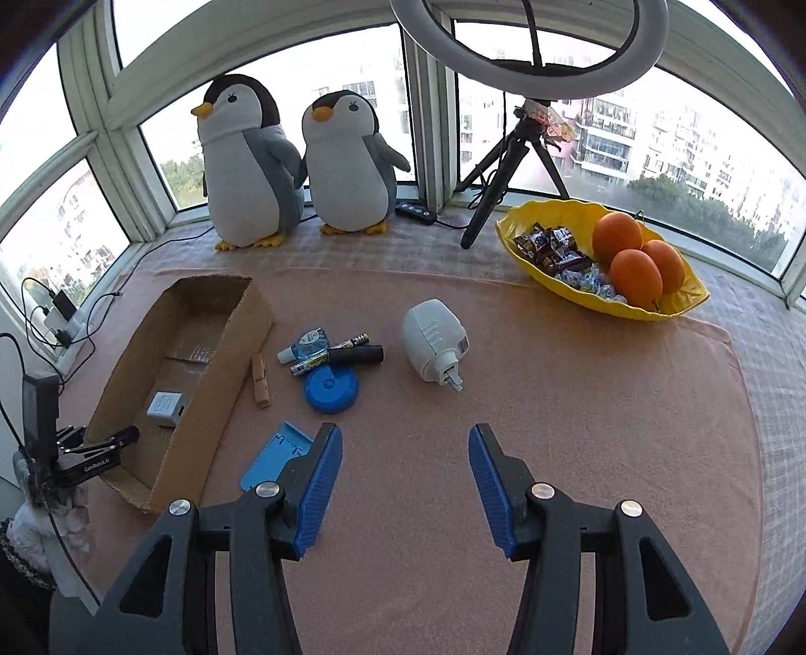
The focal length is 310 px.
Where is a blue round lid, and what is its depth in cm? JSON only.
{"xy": [331, 389], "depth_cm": 27.1}
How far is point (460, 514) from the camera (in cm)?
21.1
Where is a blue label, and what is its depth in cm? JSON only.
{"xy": [302, 344], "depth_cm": 30.0}
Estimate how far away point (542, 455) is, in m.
0.229
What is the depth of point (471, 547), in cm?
19.4
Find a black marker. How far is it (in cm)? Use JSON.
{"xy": [354, 355], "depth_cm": 28.1}
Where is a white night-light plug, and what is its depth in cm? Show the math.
Pixel: (433, 347)
Endpoints: (424, 300), (447, 384)
Span in pixels = √((447 − 424)² + (384 − 300)²) = 87 px
Actual span ≈ 7.4 cm
Depth = focal length × actual span ÷ span in pixels = 310 × 7.4 ÷ 87 = 26.4 cm
